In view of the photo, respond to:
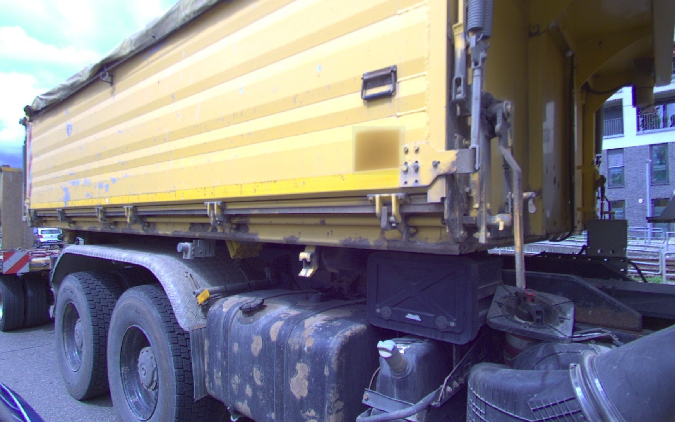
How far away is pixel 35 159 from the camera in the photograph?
12.4ft

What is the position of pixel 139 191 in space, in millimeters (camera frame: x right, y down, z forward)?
(-1199, -113, 2307)

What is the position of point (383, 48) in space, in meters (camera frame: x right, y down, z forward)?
(0.13, -0.44, 1.08)

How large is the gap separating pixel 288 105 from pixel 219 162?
22.7 inches

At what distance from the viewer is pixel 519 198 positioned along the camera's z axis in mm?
1024

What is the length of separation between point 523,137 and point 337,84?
64cm

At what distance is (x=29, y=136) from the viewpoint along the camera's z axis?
3970 millimetres

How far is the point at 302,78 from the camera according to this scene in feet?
4.85

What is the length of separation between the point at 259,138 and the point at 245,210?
18.1 inches

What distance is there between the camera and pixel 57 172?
3290mm

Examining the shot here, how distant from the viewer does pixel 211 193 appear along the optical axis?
2.02 m

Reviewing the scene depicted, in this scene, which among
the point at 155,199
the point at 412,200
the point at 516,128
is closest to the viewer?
the point at 412,200

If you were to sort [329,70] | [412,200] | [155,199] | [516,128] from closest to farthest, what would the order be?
[412,200]
[516,128]
[329,70]
[155,199]

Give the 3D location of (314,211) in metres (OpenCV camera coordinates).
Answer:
(-0.09, 0.00, 1.48)

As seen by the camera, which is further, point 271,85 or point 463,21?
point 271,85

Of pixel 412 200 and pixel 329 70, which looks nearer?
pixel 412 200

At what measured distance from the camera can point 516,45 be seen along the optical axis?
1.29m

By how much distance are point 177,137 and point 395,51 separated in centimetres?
106

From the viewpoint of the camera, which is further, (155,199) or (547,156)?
(155,199)

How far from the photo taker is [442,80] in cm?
112

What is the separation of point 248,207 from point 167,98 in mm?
720

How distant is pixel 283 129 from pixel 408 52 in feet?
2.78

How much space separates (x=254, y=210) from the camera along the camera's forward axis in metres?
1.53
